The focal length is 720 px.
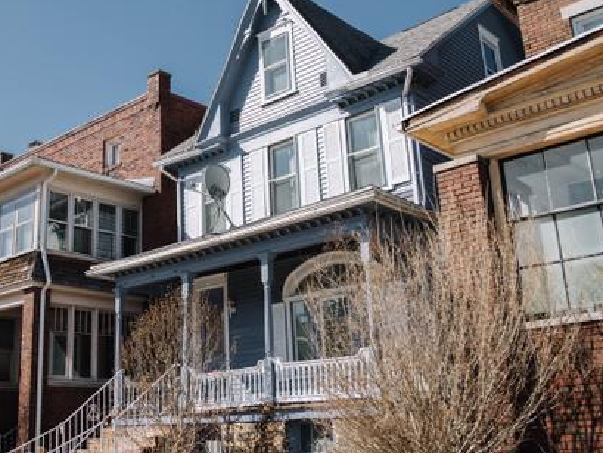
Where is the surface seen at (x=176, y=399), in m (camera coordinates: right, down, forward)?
(-2.27, 3.12, 12.94)

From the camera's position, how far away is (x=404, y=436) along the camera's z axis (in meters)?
7.20

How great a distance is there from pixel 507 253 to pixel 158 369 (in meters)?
8.38

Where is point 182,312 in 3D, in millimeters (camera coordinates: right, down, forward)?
(-2440, 1745, 14630)

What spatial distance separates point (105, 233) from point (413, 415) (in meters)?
15.1

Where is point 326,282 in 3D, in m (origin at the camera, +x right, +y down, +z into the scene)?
(0.54, 1.21, 15.58)

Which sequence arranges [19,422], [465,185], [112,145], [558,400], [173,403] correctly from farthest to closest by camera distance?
[112,145], [19,422], [173,403], [465,185], [558,400]

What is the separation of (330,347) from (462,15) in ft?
42.0

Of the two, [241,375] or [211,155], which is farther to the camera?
[211,155]

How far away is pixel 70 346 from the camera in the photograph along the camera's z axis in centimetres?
1886

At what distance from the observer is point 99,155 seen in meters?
23.9

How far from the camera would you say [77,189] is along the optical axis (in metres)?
19.9

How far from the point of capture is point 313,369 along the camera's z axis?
1311cm

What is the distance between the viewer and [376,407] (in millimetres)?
7489

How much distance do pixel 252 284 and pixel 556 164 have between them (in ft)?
32.2

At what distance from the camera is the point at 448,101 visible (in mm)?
9466

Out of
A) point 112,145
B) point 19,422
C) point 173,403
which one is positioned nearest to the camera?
point 173,403

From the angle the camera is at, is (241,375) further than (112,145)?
No

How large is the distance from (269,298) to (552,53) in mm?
7557

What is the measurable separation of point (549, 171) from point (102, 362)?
1456 centimetres

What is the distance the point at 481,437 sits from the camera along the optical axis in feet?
23.6

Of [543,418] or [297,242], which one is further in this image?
[297,242]

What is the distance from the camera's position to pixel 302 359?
16.1 meters
